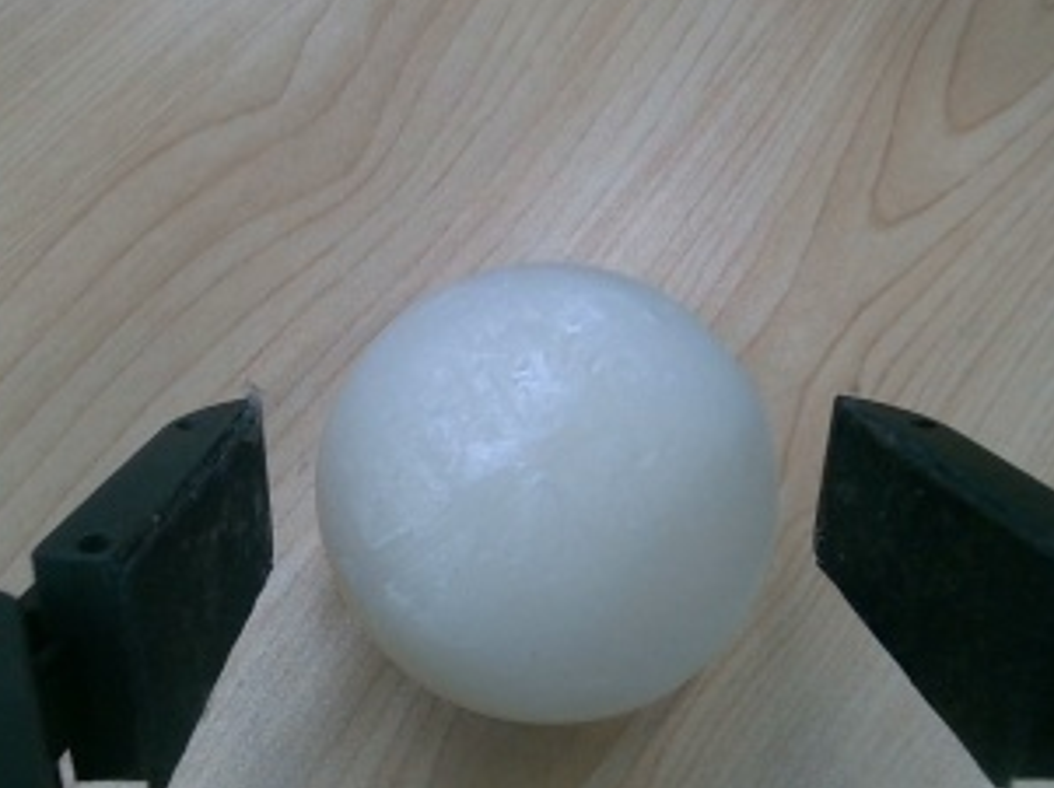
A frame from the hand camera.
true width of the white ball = 0.06 meters
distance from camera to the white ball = 0.10 meters
